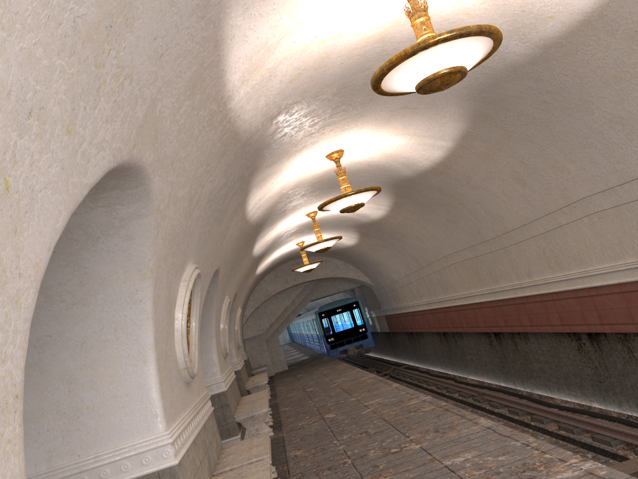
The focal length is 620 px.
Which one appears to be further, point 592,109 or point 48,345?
point 592,109

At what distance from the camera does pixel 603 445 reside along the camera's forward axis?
27.5ft

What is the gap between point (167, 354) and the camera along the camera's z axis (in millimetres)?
5376

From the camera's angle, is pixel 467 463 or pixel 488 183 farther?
pixel 488 183

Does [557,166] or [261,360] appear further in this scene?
[261,360]

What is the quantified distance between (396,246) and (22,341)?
1524cm

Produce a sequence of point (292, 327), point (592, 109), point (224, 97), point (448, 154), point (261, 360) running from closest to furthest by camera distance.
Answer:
point (224, 97)
point (592, 109)
point (448, 154)
point (261, 360)
point (292, 327)

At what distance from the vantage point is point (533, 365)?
12090 mm

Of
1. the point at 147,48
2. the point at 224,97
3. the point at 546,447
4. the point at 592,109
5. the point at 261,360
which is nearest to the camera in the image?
the point at 147,48

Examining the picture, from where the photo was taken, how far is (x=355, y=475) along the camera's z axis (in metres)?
6.63

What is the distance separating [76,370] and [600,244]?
268 inches

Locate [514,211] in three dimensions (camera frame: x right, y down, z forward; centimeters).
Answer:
(315, -45, 1011)

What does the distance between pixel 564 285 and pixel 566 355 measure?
1577mm

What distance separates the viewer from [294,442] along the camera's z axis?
9446 millimetres

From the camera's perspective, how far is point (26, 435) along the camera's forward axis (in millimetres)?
4653

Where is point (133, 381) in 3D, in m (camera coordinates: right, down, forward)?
(-1.43, 1.09, 4.76)

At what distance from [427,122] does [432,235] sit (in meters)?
5.91

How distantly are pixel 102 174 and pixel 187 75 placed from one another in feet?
3.24

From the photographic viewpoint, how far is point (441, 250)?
47.4 feet

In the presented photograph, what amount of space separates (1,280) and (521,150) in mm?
7541

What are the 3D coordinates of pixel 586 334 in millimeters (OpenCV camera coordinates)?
(4157, 1483, 9777)

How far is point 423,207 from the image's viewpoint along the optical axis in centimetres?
1287

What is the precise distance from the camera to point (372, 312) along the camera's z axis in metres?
26.8
